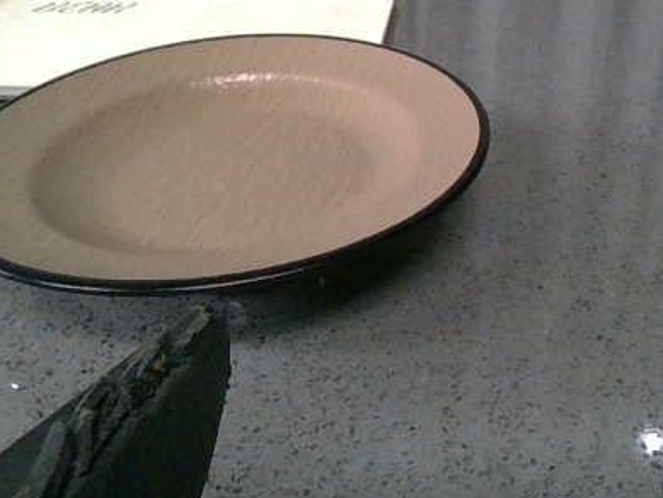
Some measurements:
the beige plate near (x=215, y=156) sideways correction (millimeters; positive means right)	-116
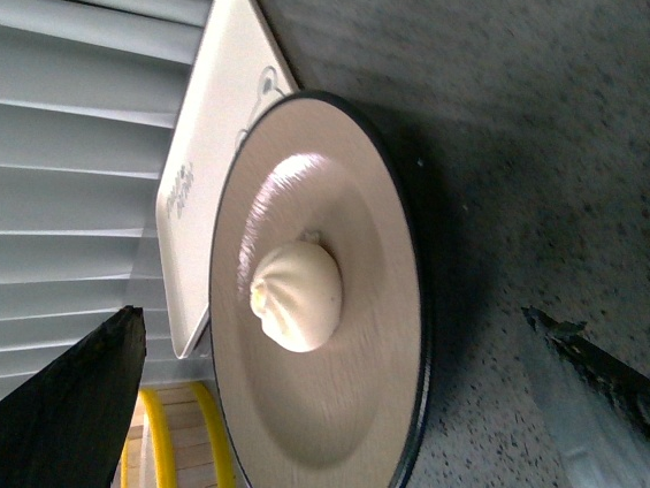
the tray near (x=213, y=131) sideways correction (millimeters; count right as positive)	-85
